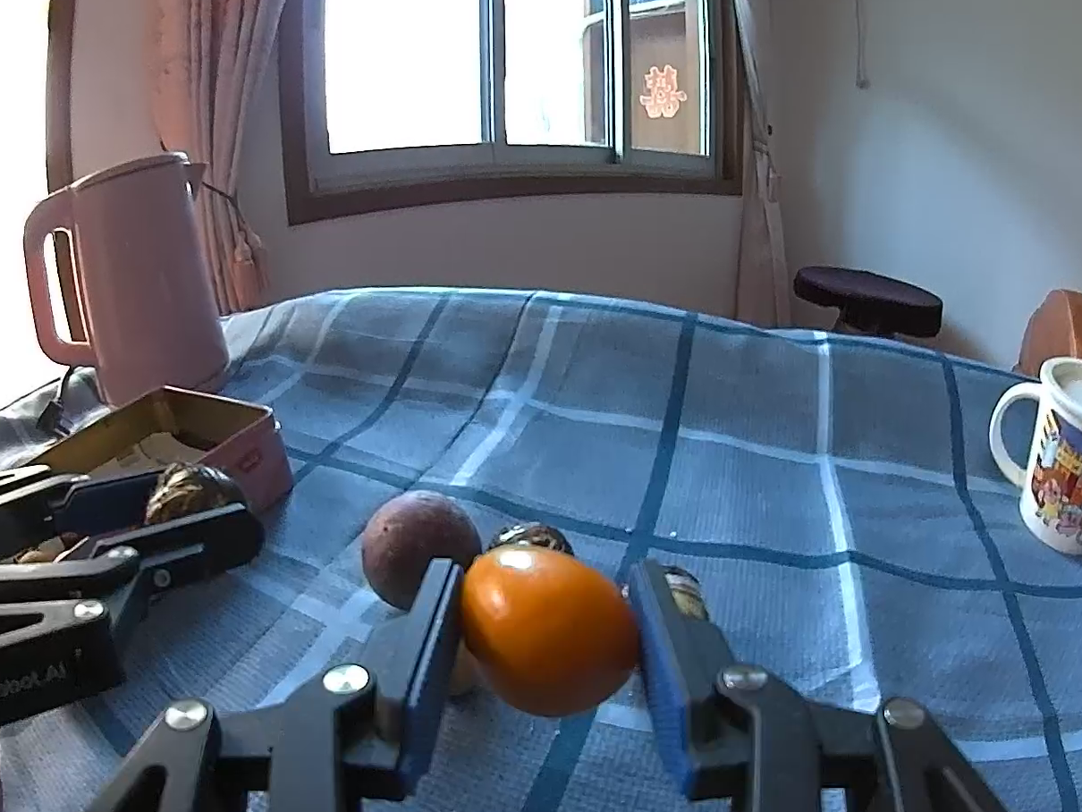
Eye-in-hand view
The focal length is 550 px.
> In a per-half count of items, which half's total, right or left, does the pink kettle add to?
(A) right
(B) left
(B)
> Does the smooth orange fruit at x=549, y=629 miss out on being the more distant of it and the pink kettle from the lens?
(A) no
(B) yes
(B)
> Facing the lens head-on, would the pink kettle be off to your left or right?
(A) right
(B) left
(A)
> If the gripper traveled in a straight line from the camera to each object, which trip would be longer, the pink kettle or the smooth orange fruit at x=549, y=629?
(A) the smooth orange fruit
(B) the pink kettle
(B)
